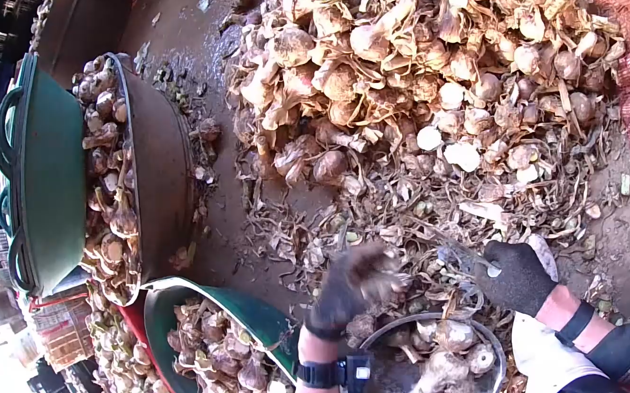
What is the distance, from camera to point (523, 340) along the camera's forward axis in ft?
1.05

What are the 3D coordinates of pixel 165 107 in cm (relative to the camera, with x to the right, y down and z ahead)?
(-38.5, -20.7, 63.5)

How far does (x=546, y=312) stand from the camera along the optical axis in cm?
23.5

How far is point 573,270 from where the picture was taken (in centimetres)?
34.9

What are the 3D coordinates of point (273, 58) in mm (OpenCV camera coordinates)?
(-75, -212, 421)

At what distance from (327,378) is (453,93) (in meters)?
0.44

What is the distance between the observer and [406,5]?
0.964 ft

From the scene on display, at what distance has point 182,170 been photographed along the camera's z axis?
64.7 centimetres

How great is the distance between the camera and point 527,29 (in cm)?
28.5

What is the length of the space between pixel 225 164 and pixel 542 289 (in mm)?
641

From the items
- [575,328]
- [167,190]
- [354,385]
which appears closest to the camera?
[575,328]

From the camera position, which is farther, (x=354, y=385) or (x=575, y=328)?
(x=354, y=385)

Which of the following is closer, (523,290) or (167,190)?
(523,290)

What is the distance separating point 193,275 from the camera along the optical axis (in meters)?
0.79

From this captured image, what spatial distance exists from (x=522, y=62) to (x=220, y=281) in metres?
0.81

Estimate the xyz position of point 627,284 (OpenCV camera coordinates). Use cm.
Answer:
(57.0, 18.9, 29.0)

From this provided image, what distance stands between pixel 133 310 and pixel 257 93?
639 millimetres

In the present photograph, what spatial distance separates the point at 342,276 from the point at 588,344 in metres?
0.31

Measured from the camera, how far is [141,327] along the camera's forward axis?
0.64 metres

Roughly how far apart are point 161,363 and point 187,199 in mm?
481

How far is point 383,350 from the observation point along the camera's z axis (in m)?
0.49

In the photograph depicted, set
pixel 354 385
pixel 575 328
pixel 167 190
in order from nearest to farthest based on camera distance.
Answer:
pixel 575 328 < pixel 354 385 < pixel 167 190
